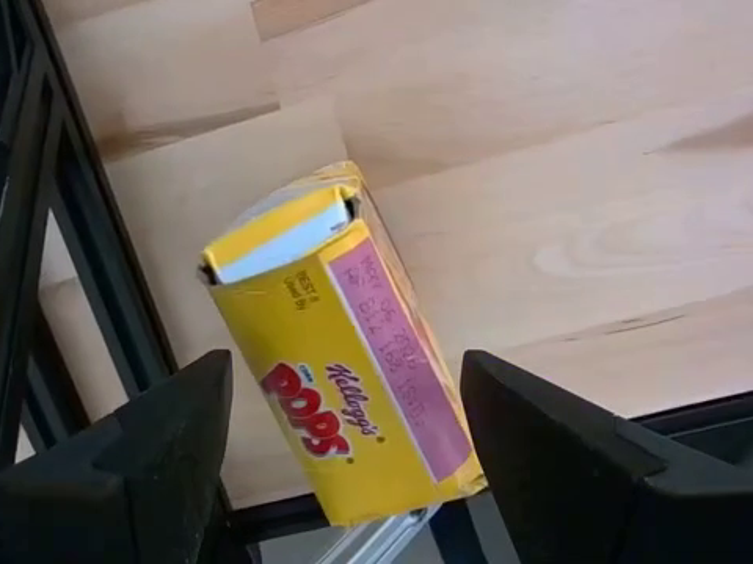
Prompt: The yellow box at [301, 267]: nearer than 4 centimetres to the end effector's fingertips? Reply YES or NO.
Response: YES.

